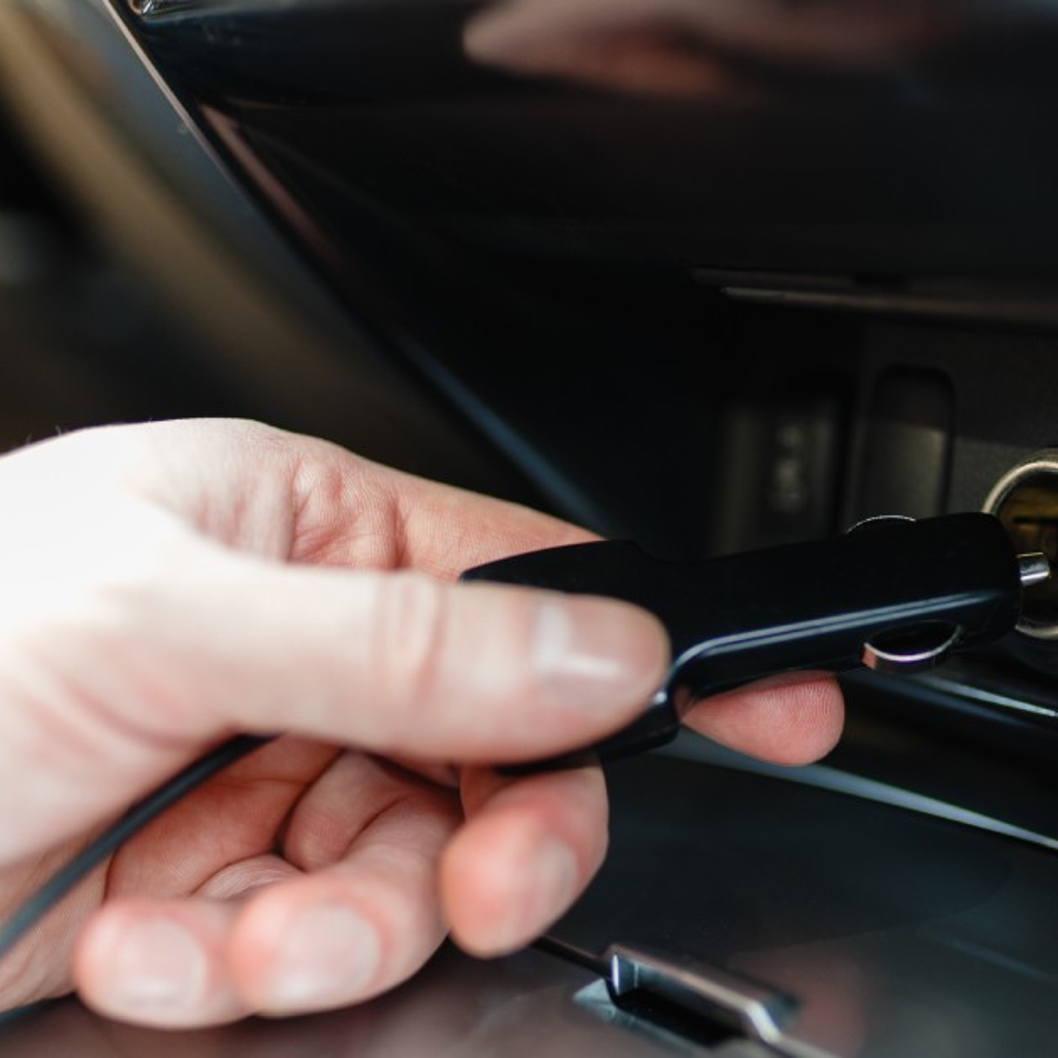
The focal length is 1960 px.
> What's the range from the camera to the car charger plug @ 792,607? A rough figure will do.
Around 26 centimetres
